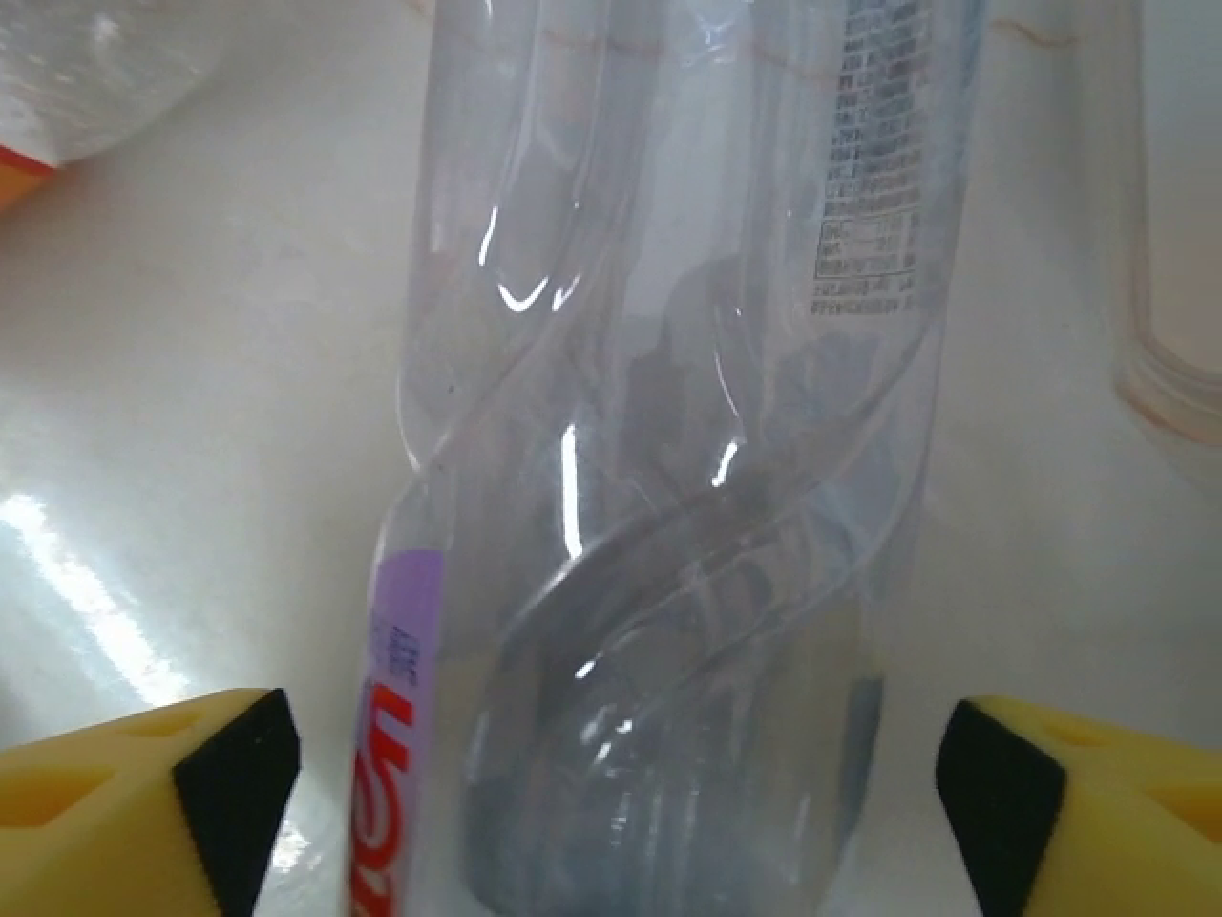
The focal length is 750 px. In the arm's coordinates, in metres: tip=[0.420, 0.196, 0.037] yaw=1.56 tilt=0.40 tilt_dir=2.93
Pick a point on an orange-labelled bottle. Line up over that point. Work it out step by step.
Orange-labelled bottle: at (77, 96)
Where the gripper would land: (608, 684)
Gap right in the picture ~ -0.074 m
Gap up in the picture ~ 0.082 m
Picture right, in the arm's axes = (cos(yaw), sin(yaw)) = (cos(1.56), sin(1.56)) = (0.011, 1.000)
Picture up, in the arm's axes = (-sin(yaw), cos(yaw)) = (-1.000, 0.011)
Move = gap right * picture right + gap up * picture up = -0.074 * (0.011, 1.000) + 0.082 * (-1.000, 0.011) = (-0.083, -0.073) m
Goal = tip + move = (0.420, 0.196) + (-0.083, -0.073) = (0.337, 0.123) m
Length of the move = sqrt((-0.083)**2 + (-0.073)**2) = 0.111 m
Already lined up (within 0.02 m)? 0.111 >= 0.02, so no
